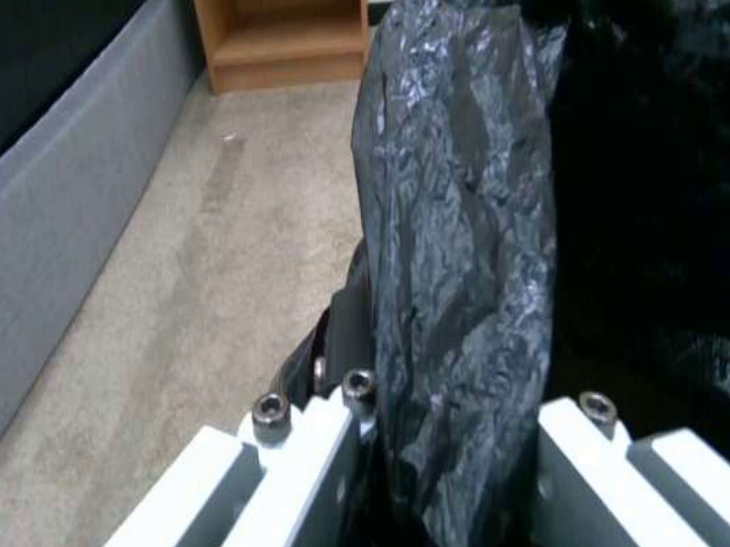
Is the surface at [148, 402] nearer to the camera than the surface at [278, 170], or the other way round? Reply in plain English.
The surface at [148, 402] sits closer.

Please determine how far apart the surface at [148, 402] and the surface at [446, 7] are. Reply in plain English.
I'd say 0.549 meters.

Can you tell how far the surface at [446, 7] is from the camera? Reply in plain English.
About 0.110 meters.

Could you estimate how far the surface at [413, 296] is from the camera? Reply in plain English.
About 0.092 meters.

